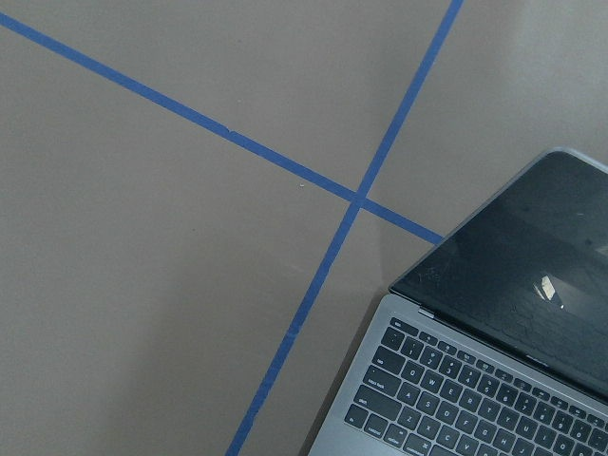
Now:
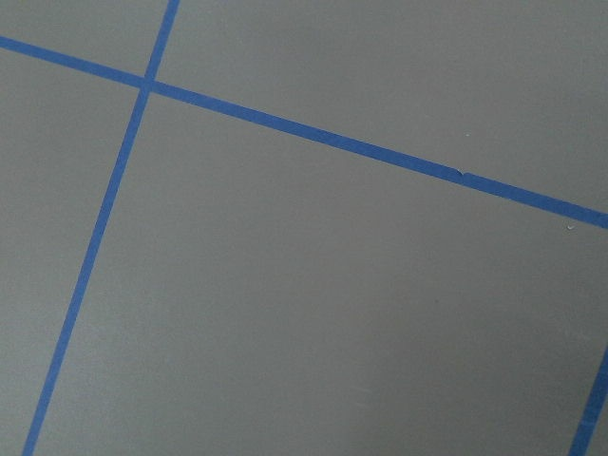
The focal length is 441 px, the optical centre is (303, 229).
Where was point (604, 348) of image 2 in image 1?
[311, 279]
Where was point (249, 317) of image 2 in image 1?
[29, 225]
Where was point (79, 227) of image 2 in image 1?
out of view
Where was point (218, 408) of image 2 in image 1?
out of view
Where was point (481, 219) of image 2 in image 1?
[238, 169]
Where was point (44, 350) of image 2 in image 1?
out of view
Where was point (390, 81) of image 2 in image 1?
[186, 46]
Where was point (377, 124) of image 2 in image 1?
[169, 79]
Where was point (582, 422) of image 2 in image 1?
[287, 334]
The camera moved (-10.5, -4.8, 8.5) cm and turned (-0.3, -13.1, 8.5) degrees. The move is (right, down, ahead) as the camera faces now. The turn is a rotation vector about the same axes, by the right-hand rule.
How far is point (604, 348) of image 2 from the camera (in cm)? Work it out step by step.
Same point in image 1: (311, 279)
Lens distortion: small
Corrected for the turn = (311, 279) rotated by (0.3, 13.1, -8.5) degrees = (421, 269)
Parallax in x = 421 - 604 = -183 px
Pixels from centre = 421 - 303 = 118 px
Depth = (focal length * move right - pixels from centre * move ahead) / parallax = (441 * (-10.5) - 118 * 8.5) / (-183) = (-4630.5 - 1003) / (-183) = -5633.5 / (-183) = 30.8 cm
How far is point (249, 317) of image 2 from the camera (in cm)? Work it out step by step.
Same point in image 1: (29, 225)
Lens distortion: small
Corrected for the turn = (29, 225) rotated by (0.3, 13.1, -8.5) degrees = (155, 253)
Parallax in x = 155 - 249 = -94 px
Pixels from centre = 155 - 303 = -148 px
Depth = (focal length * move right - pixels from centre * move ahead) / parallax = (441 * (-10.5) - (-148) * 8.5) / (-94) = (-4630.5 - (-1258)) / (-94) = -3372.5 / (-94) = 35.9 cm
